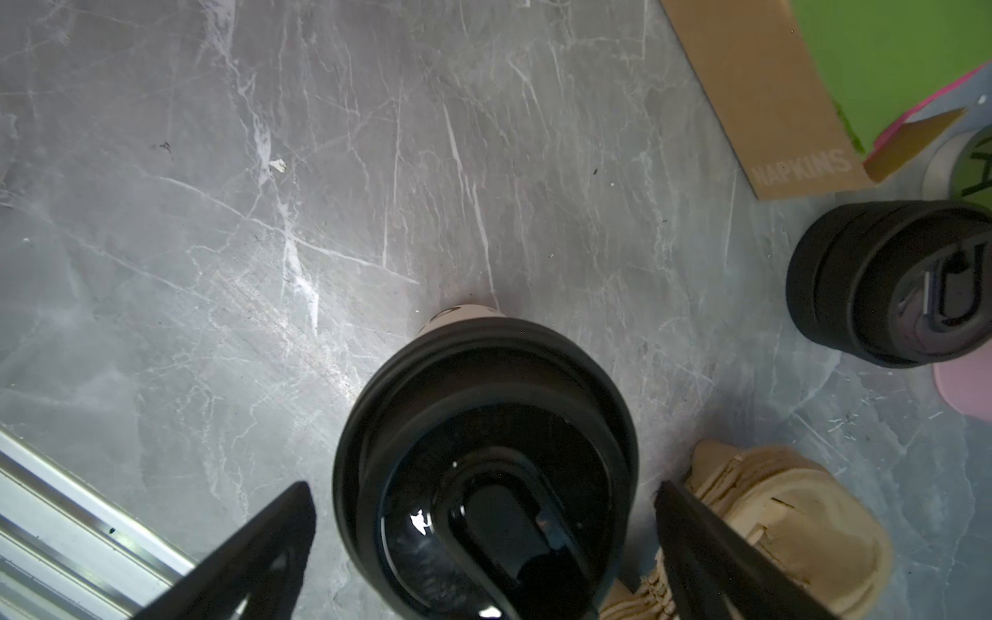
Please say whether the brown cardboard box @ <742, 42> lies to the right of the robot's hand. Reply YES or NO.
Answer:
YES.
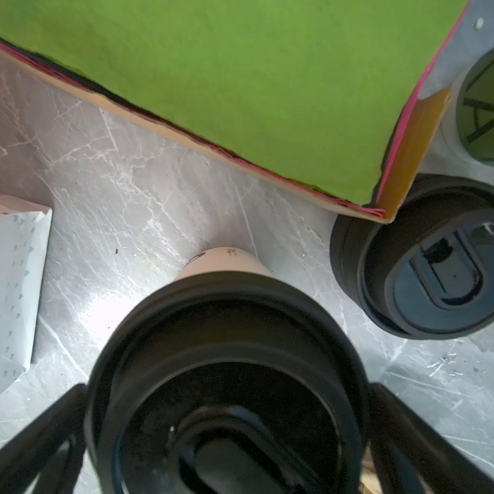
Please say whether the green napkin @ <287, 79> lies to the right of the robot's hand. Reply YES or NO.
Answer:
YES.
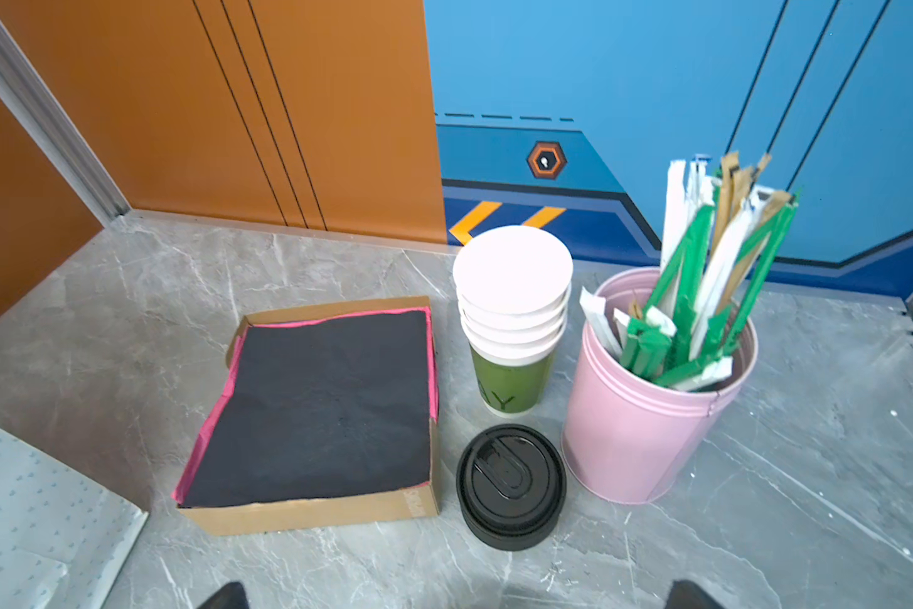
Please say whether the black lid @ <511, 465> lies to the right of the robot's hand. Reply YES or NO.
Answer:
YES.
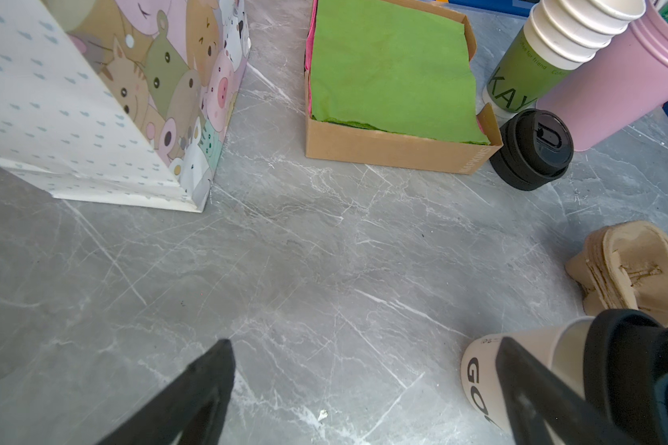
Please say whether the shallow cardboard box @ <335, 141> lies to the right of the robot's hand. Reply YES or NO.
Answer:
NO.
